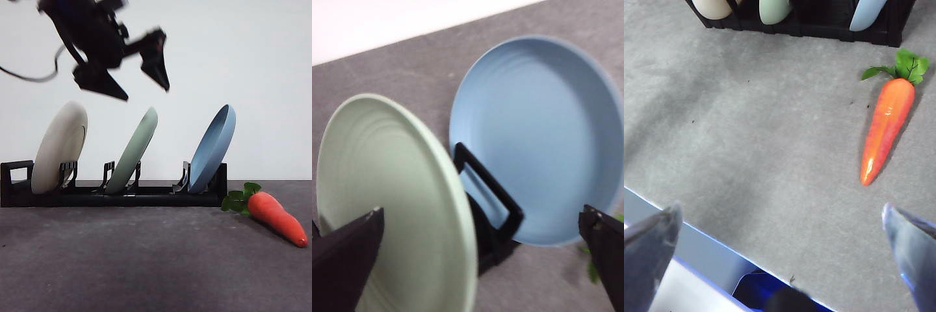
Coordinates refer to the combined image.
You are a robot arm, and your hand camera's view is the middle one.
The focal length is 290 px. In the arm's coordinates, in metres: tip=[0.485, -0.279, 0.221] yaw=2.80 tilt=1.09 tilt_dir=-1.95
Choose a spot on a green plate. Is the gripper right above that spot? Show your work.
Green plate: pixel (394, 215)
Going straight down, the gripper lands at: (477, 255)
Error right in the image ≈ -0.063 m
Error up in the image ≈ 0.052 m
Image right, in the arm's axes = (cos(yaw), sin(yaw)) = (cos(2.80), sin(2.80)) = (-0.942, 0.335)
Image up, in the arm's axes = (-sin(yaw), cos(yaw)) = (-0.335, -0.942)
Move = error right * image right + error up * image up = -0.063 * (-0.942, 0.335) + 0.052 * (-0.335, -0.942) = (0.042, -0.070) m
Target = tip + move = (0.485, -0.279) + (0.042, -0.070) = (0.527, -0.349) m
Length of the move = sqrt(0.042^2 + (-0.070)^2) = 0.082 m
Lined up (within 0.02 m)? 0.082 >= 0.02, so no
